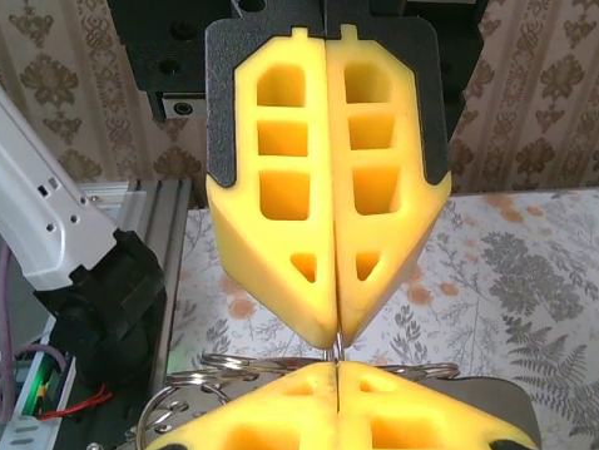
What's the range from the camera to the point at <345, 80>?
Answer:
10.5 centimeters
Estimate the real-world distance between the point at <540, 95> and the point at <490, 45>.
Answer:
12.7 centimeters
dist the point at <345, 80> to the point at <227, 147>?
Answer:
3.0 centimeters
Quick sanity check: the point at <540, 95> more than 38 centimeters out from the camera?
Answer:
yep
